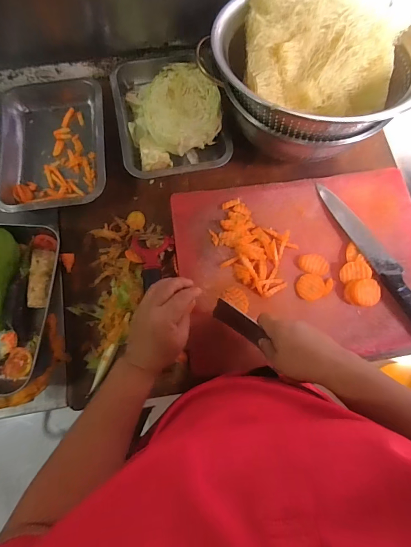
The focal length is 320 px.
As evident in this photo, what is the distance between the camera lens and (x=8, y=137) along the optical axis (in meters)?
0.576

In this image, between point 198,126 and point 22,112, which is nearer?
point 198,126

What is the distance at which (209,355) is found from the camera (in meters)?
0.475

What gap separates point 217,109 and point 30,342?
46.5cm

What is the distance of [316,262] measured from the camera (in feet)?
1.722

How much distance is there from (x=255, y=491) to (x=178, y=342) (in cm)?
20.2

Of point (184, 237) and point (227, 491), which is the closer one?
point (227, 491)

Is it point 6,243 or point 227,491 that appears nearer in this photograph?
point 227,491

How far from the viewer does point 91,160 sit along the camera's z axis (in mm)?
578

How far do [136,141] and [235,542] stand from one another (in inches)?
22.83

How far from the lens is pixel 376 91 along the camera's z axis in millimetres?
505

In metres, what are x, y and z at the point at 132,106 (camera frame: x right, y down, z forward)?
(-0.140, -0.318, 0.610)

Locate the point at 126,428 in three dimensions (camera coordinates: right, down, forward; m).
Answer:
(-0.088, 0.171, 0.354)

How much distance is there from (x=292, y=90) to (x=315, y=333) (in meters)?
0.367

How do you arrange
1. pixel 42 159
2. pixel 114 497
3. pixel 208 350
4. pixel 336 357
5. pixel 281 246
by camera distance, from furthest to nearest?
pixel 42 159, pixel 281 246, pixel 208 350, pixel 336 357, pixel 114 497

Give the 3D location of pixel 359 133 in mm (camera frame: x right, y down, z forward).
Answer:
(221, -203, 474)

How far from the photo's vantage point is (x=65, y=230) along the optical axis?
549mm

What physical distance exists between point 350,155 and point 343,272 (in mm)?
244

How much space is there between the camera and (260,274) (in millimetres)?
514

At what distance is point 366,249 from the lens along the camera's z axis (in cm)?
52.6

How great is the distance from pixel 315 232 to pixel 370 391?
0.937ft

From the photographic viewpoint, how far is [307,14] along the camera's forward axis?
0.471 metres

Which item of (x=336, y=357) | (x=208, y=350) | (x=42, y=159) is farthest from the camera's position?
(x=42, y=159)
